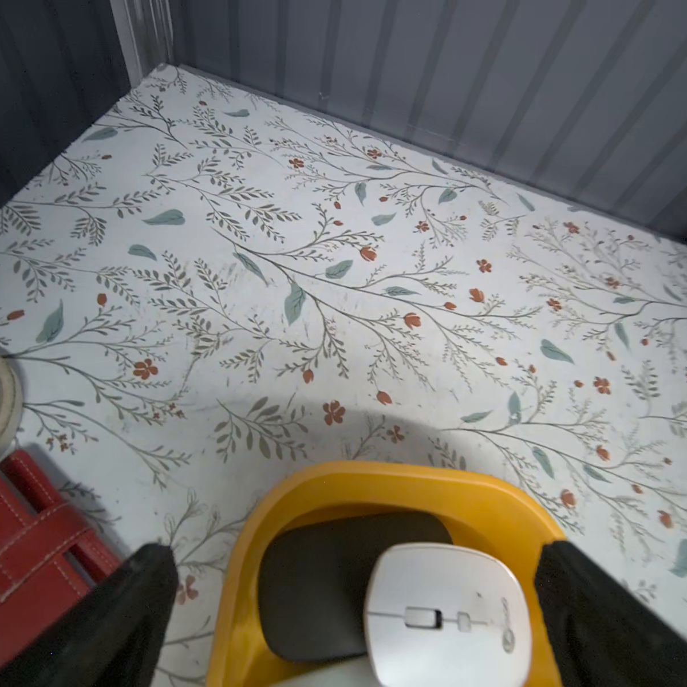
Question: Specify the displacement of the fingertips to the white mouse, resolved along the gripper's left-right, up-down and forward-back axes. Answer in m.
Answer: Right 0.04 meters, down 0.09 meters and forward 0.04 meters.

